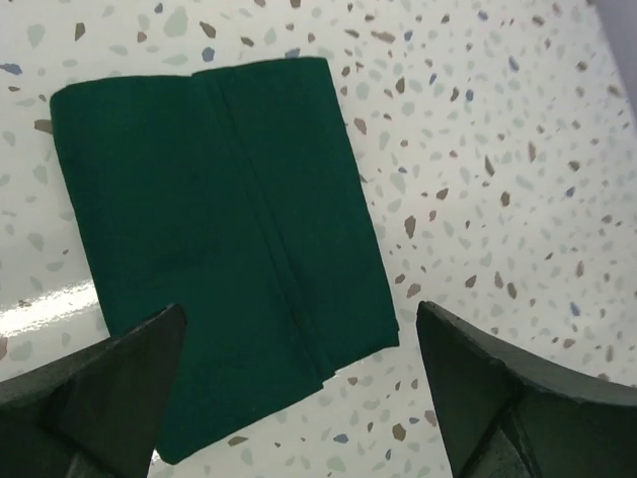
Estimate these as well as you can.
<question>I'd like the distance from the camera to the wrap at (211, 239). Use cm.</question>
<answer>~36 cm</answer>
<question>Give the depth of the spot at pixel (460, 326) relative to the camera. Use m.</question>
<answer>~0.11 m</answer>
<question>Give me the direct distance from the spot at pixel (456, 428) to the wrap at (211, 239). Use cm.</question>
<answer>~29 cm</answer>
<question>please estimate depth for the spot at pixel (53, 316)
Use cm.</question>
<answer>~33 cm</answer>
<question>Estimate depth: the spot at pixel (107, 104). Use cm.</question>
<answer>~33 cm</answer>
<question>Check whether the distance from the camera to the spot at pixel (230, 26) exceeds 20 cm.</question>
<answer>yes</answer>
